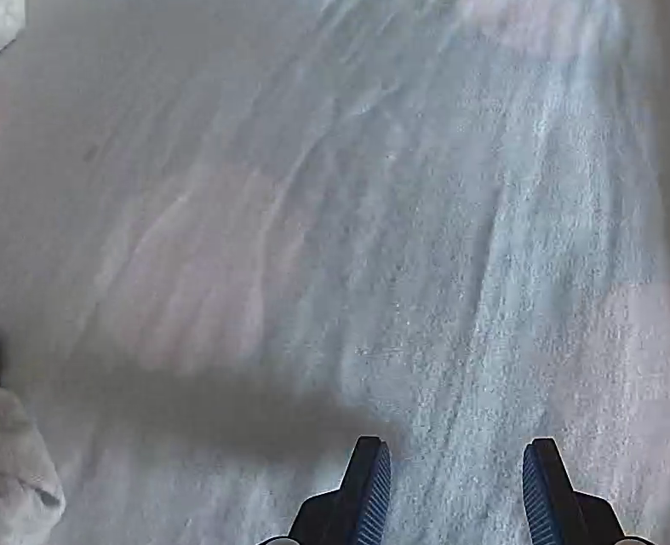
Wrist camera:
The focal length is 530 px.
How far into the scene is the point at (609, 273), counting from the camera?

6.1 in.

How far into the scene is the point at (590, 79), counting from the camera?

7.8 in.

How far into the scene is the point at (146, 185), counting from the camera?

7.2 in.

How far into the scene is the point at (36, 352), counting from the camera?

6.2 in.

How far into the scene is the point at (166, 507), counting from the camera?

5.3 in.

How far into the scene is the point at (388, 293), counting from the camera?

6.2 in.

